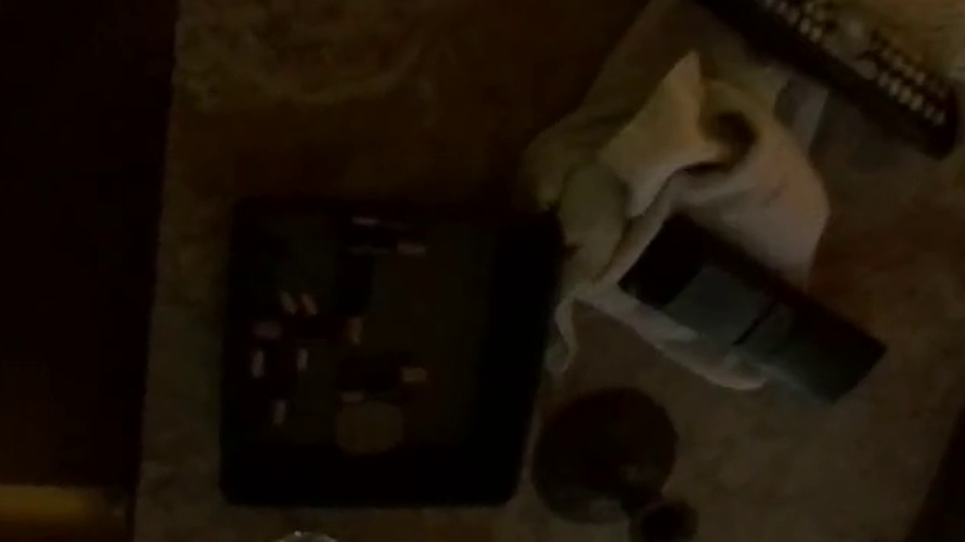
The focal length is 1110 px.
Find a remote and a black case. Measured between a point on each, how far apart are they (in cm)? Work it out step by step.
Remote: pixel (799, 29), depth ≈ 54.8 cm
Black case: pixel (752, 310), depth ≈ 62.4 cm
Gap across the image ≈ 13.0 cm
Depth gap = 62.4 − 54.8 = 7.6 cm
Straight-line distance = √(gap across the image² + depth gap²) = √(13.0² + 7.6²) = 15.1 cm
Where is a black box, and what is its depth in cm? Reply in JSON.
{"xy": [370, 483], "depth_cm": 63.8}
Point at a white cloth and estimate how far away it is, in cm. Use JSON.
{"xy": [769, 186], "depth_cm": 56.0}
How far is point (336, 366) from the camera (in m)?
0.635
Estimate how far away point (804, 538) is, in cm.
75.7
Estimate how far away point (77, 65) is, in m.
1.051
